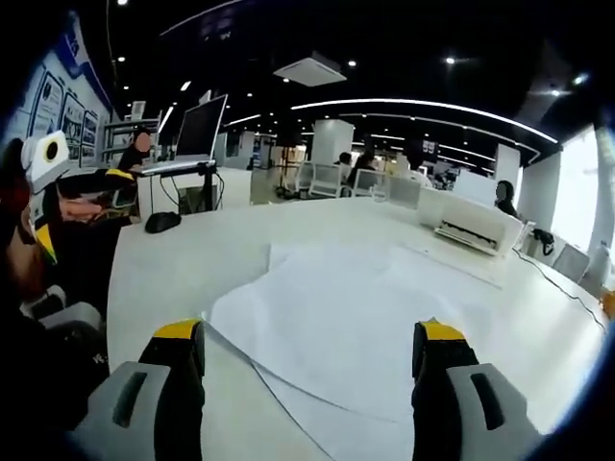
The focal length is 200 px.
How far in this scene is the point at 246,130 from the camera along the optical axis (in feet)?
15.23

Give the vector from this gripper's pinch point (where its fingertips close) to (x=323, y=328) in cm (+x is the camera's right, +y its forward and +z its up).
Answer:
(0.5, 6.7, -4.5)

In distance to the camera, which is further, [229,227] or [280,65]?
[280,65]

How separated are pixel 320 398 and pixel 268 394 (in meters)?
0.04

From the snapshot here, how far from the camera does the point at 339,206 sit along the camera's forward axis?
783mm

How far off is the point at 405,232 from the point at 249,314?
521mm

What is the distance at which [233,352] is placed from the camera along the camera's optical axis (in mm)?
152

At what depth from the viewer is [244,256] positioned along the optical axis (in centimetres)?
32.4

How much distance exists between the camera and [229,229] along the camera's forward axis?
0.43 metres

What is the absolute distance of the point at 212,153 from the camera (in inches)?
22.45

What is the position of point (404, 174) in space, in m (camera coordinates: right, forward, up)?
(1.234, 2.323, 0.757)

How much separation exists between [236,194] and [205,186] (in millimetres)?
1257

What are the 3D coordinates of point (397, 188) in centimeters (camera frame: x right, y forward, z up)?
(112.3, 233.6, 55.9)

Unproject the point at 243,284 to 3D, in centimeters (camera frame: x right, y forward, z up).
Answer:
(-8.5, 25.3, -6.9)

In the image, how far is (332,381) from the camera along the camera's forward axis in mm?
134

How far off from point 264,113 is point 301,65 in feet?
8.36

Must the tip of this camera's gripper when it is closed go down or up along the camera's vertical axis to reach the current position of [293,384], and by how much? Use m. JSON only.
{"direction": "down", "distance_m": 0.066}

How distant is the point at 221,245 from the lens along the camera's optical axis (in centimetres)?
35.0

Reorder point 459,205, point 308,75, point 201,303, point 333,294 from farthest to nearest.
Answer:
point 308,75 > point 459,205 > point 333,294 > point 201,303

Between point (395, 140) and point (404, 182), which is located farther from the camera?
point (395, 140)

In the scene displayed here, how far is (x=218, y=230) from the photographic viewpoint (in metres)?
0.41

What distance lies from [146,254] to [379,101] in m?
4.60

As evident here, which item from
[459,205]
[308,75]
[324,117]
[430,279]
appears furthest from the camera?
[324,117]

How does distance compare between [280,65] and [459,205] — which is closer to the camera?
[459,205]

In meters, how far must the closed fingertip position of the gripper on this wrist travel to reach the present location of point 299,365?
0.07

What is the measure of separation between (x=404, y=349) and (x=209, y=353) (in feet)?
0.62

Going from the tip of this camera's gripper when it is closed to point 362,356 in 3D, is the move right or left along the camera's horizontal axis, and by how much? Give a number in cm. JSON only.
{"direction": "right", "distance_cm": 4.0}
